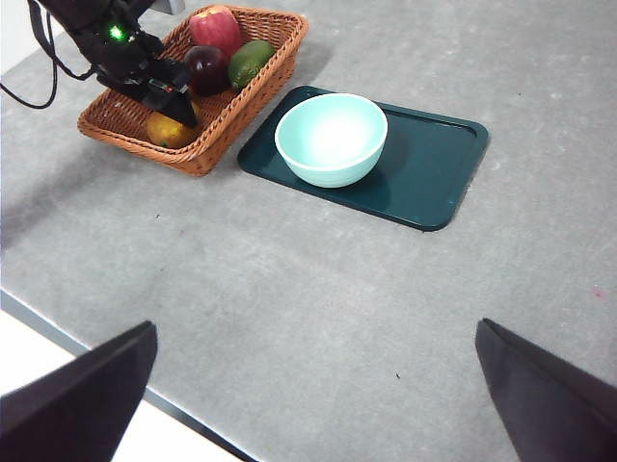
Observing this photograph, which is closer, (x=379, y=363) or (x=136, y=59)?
(x=379, y=363)

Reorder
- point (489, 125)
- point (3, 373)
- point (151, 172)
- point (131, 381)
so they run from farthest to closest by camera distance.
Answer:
point (151, 172) > point (489, 125) > point (3, 373) > point (131, 381)

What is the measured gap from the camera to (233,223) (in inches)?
18.93

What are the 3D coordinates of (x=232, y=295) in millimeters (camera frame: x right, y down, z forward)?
(-82, 65, 426)

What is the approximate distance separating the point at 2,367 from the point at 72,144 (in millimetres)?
314

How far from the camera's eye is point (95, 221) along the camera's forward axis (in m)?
0.51

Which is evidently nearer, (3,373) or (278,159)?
(3,373)

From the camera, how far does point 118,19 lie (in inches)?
16.77

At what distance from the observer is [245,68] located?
1.837ft

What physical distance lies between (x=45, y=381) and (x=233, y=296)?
0.34 meters

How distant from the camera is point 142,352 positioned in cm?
11.4

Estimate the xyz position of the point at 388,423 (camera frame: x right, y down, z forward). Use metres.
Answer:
(0.056, 0.151, 0.341)

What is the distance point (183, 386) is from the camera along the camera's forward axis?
0.38 metres

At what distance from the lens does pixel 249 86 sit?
52.5cm

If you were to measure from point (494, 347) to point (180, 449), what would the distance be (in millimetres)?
321

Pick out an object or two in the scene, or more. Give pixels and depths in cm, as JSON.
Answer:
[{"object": "fruit", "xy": [167, 130], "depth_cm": 52.3}, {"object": "red apple", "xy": [215, 27], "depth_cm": 59.6}]

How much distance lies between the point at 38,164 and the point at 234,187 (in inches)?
11.46

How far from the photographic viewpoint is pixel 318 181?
0.46 meters
